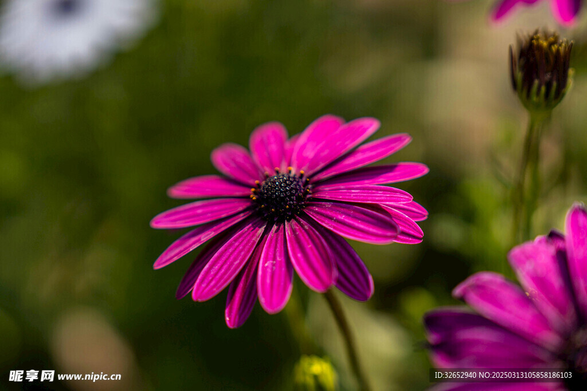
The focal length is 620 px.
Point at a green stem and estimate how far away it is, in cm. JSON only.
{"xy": [521, 185], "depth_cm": 14.5}
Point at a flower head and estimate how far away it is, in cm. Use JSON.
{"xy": [292, 214], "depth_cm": 13.7}
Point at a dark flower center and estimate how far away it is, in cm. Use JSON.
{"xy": [280, 195], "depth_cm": 13.9}
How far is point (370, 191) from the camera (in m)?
0.13
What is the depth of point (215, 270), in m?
0.12
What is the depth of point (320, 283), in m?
0.12
